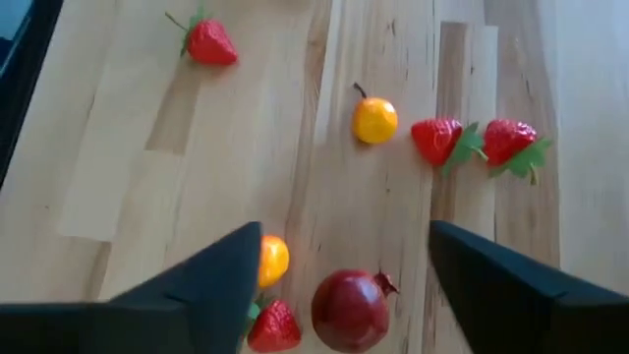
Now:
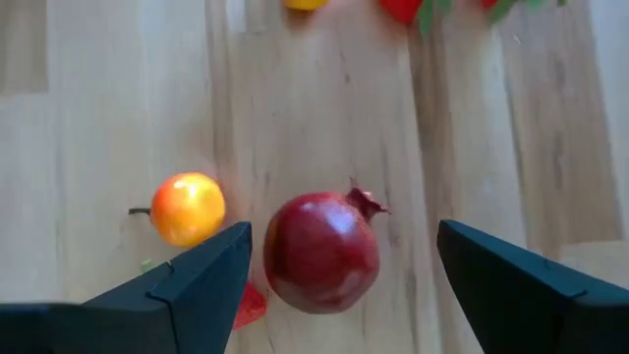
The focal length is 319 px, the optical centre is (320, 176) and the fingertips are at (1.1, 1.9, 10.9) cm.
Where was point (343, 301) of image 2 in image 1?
[359, 347]
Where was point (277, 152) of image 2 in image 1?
[330, 231]
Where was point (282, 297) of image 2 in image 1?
[320, 337]
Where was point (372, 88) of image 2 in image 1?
[403, 201]
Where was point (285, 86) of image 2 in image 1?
[344, 187]
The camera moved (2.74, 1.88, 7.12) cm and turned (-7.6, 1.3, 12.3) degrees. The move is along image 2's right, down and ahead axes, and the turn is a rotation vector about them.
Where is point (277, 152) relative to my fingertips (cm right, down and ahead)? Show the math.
In image 1: (330, 231)
Lens distortion: small
With the camera's turn undone = (330, 231) rotated by (7.6, -1.3, -12.3) degrees = (330, 186)
Shift in x = 330 - 277 = 53 px
Pixels from centre = 330 - 320 = 10 px
Depth = (focal length * move right - pixels from centre * move ahead) / shift = (319 * 2.74 - 10 * 7.12) / 53 = (874.06 - 71.2) / 53 = 802.86 / 53 = 15.1 cm
Right of the camera = (x - centre x) * depth / focal length = (277 - 320) * 15.1 / 319 = -2.0 cm
Down from the camera = (y - centre y) * depth / focal length = (152 - 176) * 15.1 / 319 = -1.1 cm
Offset = (right, down, depth) - fingertips = (-2.0, -1.1, 15.1) - (1.1, 1.9, 10.9) = (-3.1, -3.0, 4.2) cm
Between the fingers? no
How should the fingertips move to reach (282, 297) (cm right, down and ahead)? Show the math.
In image 1: (320, 337)
Lens distortion: small
With the camera's turn undone = (320, 337) rotated by (7.6, -1.3, -12.3) degrees = (341, 284)
Shift in x = 341 - 282 = 59 px
Pixels from centre = 341 - 320 = 21 px
Depth = (focal length * move right - pixels from centre * move ahead) / shift = (319 * 2.74 - 21 * 7.12) / 59 = (874.06 - 149.52) / 59 = 724.54 / 59 = 12.3 cm
Right of the camera = (x - centre x) * depth / focal length = (282 - 320) * 12.3 / 319 = -1.5 cm
Down from the camera = (y - centre y) * depth / focal length = (297 - 176) * 12.3 / 319 = 4.7 cm
Offset = (right, down, depth) - fingertips = (-1.5, 4.7, 12.3) - (1.1, 1.9, 10.9) = (-2.6, 2.8, 1.4) cm
Between the fingers? no
